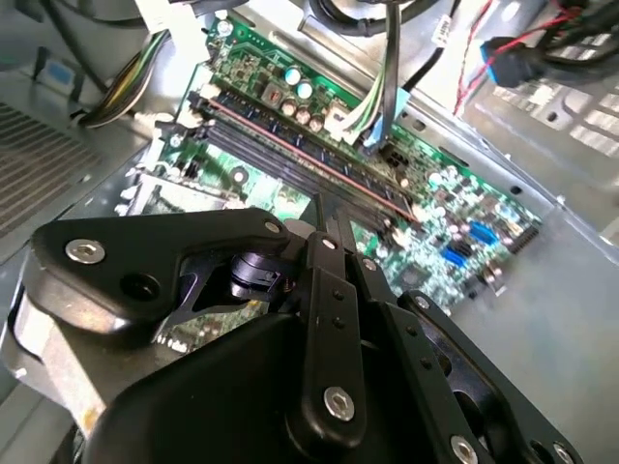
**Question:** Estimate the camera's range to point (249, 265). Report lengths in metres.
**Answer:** About 0.105 m.

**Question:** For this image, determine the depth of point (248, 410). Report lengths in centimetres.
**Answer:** It's 6.2 cm away.

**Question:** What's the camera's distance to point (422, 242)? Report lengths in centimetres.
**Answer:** 27.1 cm or so.

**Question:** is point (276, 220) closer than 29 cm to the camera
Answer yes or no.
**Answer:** Yes

